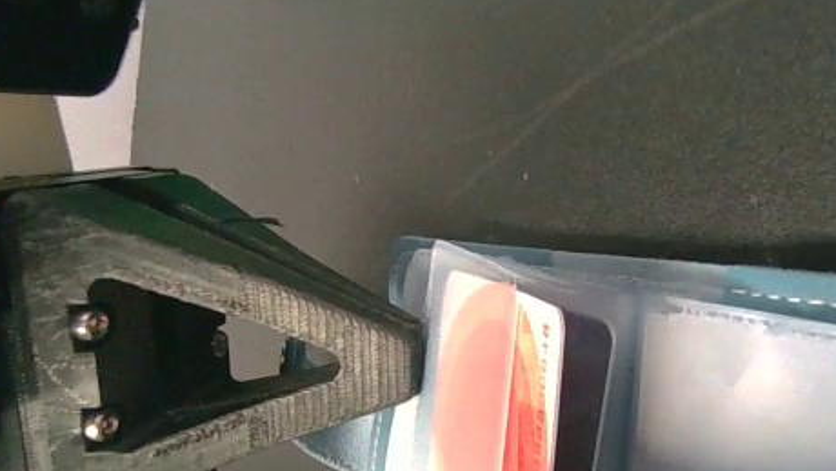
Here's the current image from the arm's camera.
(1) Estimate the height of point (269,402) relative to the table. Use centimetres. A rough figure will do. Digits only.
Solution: 3
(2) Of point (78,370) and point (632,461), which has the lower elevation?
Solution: point (632,461)
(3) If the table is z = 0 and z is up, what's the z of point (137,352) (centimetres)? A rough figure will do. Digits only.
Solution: 5
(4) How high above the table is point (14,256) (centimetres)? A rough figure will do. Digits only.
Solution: 8
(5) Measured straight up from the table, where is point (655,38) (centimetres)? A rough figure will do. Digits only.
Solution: 0
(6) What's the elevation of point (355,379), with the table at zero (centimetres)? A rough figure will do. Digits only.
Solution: 2
